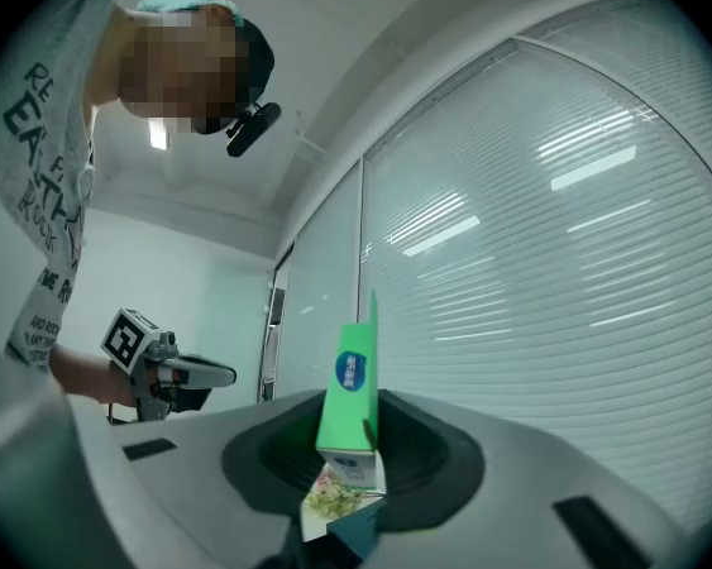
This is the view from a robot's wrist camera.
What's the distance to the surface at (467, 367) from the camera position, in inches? 14.9 inches.
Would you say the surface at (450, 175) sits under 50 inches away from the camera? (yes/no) Yes.
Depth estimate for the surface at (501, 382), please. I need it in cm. 30.6 centimetres.
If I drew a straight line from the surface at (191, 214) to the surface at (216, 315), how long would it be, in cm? 154.9 centimetres.
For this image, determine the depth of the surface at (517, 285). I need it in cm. 33.5 centimetres.
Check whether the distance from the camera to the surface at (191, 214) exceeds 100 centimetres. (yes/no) Yes.
